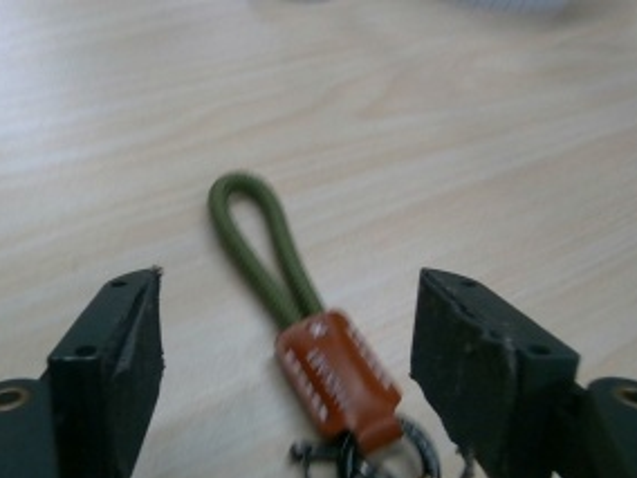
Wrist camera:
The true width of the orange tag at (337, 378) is 2cm.
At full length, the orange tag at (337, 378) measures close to 4cm.
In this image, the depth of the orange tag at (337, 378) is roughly 13cm.
